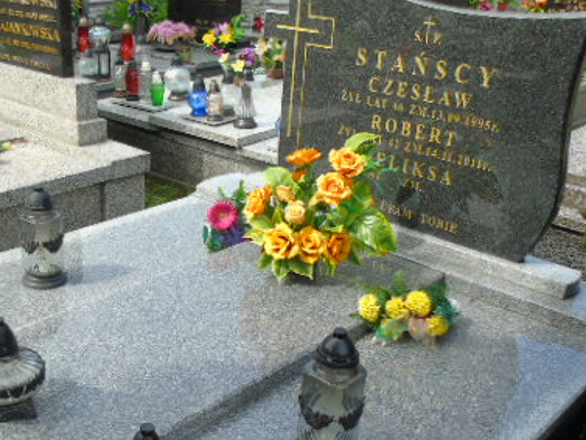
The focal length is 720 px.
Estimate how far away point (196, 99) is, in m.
4.631
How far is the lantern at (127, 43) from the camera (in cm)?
560.9
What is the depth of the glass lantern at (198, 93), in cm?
469.6
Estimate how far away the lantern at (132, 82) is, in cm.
492.5
